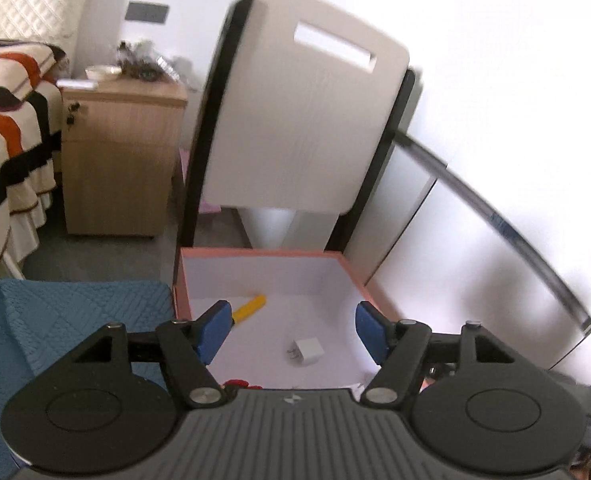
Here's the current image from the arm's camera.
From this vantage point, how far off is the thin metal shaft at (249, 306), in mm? 525 mm from the camera.
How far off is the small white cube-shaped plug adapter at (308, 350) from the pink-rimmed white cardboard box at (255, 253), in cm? It's about 18.7 cm.
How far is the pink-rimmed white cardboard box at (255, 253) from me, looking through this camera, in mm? Around 499 mm.
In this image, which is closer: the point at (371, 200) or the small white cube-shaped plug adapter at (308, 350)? I'd say the small white cube-shaped plug adapter at (308, 350).
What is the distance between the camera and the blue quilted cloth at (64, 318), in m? Looks like 0.362 m.
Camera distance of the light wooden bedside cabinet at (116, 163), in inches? Looks like 32.4 in.
